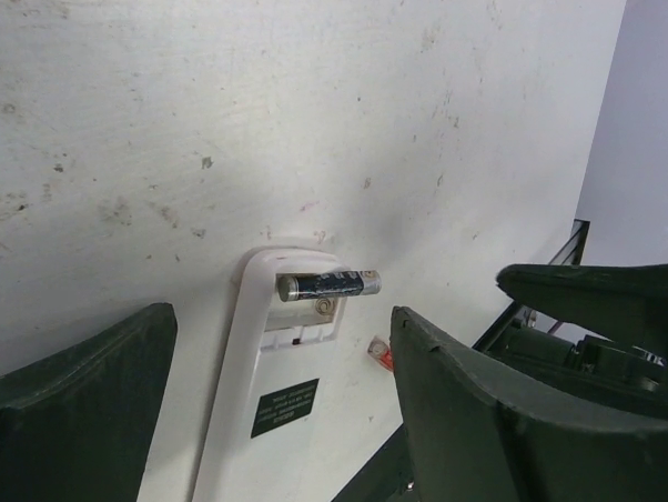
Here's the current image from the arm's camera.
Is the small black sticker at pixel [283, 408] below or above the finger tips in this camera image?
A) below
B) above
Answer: A
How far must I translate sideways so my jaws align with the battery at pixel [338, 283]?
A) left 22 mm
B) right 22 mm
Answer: B
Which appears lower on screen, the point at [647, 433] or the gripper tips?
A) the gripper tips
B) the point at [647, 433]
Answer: B
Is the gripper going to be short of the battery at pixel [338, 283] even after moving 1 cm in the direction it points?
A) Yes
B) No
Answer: A
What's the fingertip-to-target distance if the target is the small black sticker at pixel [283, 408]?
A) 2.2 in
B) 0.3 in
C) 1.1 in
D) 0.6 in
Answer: A
